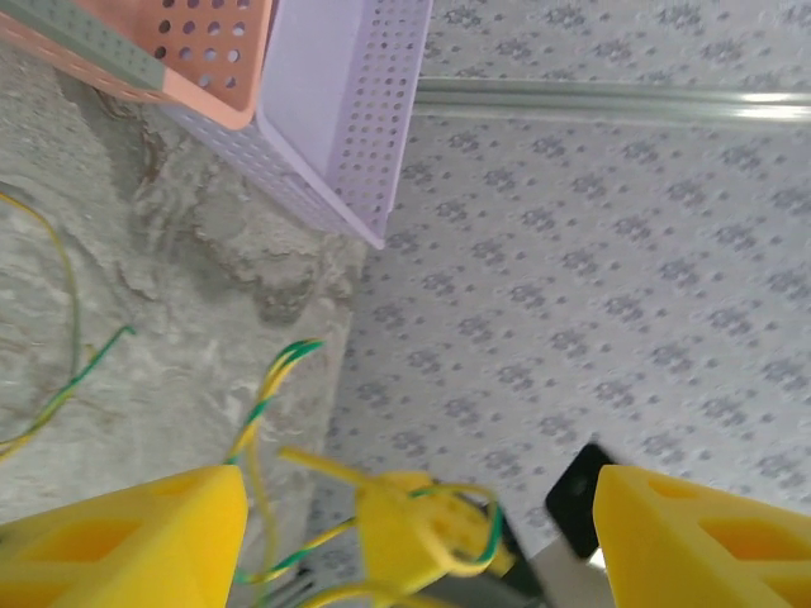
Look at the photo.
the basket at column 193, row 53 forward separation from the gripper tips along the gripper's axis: 235 mm
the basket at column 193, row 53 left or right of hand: left
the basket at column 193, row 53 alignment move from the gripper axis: left: 125 mm; up: 80 mm
